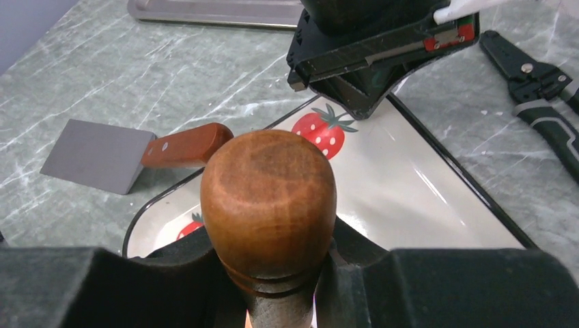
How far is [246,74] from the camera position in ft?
0.951

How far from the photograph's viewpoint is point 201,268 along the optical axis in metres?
0.060

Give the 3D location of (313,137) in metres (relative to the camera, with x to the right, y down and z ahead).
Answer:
(0.016, -0.021, 0.246)

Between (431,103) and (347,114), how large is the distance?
67 millimetres

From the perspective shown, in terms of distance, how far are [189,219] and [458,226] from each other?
0.204 metres

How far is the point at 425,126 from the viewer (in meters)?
0.228

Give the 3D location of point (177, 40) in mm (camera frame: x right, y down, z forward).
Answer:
(-132, -137, 332)

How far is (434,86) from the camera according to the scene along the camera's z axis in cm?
23.9

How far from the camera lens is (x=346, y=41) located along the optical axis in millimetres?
156

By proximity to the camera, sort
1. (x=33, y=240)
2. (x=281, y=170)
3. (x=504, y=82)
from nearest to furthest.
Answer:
(x=281, y=170)
(x=504, y=82)
(x=33, y=240)

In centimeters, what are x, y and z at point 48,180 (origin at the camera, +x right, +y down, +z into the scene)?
(-25.7, 1.9, 30.6)

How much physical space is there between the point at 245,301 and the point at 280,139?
0.059 meters

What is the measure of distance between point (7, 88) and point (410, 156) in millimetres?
494

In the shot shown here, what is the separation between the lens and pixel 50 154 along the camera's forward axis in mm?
319

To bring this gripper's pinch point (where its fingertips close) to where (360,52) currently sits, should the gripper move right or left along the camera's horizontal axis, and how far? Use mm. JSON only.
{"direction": "right", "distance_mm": 42}

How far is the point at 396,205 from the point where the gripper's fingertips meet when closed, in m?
0.100

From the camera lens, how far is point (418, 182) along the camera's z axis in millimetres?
212

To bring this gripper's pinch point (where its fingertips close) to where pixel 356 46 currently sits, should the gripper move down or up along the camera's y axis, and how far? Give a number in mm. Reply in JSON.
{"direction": "up", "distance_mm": 80}

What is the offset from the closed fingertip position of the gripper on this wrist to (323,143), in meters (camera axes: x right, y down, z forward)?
(0.029, -0.034, 0.093)

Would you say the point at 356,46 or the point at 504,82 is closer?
the point at 356,46

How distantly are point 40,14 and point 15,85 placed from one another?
0.400ft

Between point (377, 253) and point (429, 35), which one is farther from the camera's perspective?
point (429, 35)

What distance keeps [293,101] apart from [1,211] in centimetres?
32.6

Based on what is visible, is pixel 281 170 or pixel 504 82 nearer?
pixel 281 170

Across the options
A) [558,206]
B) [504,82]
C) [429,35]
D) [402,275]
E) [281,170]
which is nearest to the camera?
[402,275]

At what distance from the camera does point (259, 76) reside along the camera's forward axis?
28.5 centimetres

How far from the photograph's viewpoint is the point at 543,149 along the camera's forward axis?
0.665 ft
